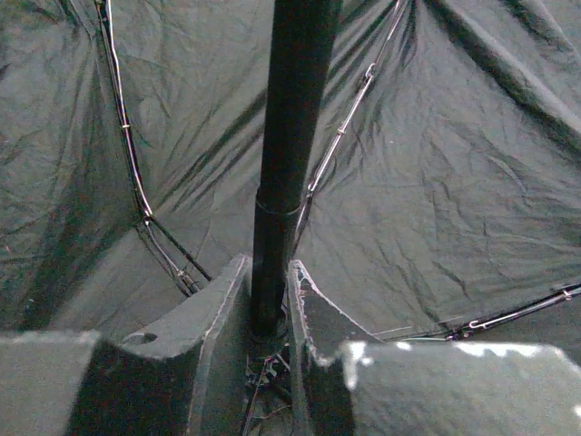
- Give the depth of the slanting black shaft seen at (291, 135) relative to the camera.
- It's 8.1 centimeters away.
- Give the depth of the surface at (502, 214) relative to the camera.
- It's 37.4 centimeters away.
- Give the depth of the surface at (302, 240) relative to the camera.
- It's 39.2 centimeters away.
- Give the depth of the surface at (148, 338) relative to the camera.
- It's 7.4 centimeters away.
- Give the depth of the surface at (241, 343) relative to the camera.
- It's 11.2 centimeters away.
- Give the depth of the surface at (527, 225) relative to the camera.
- It's 37.0 centimeters away.
